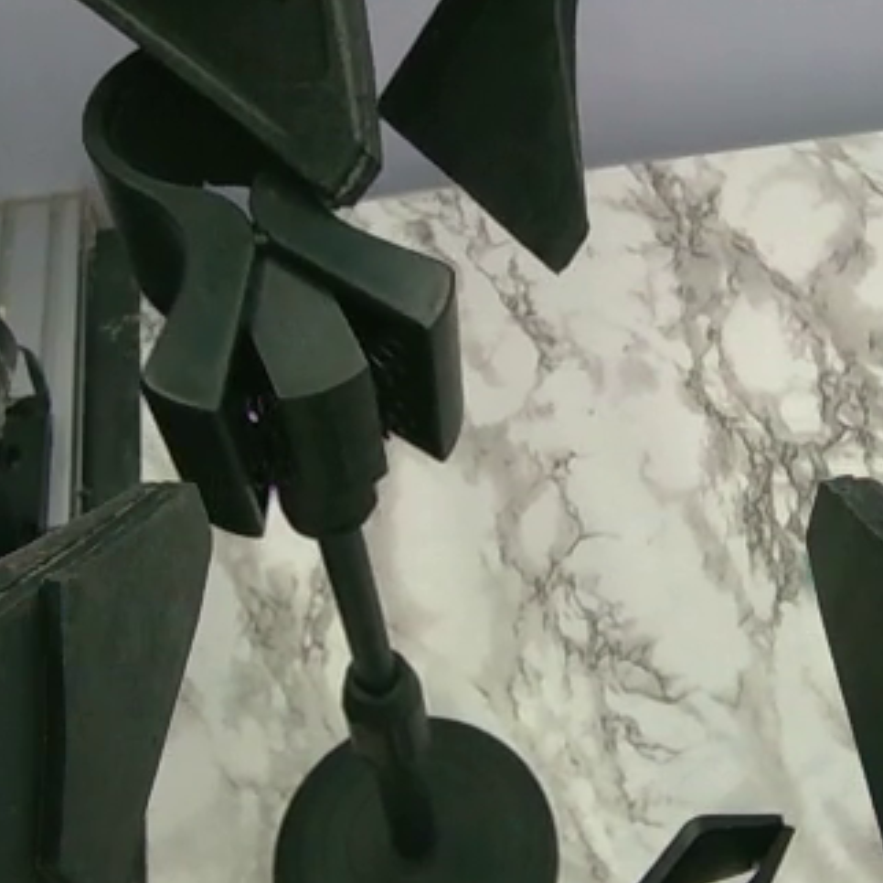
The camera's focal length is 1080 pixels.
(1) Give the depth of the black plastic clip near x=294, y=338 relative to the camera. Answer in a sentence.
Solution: It's 17.4 centimeters away.
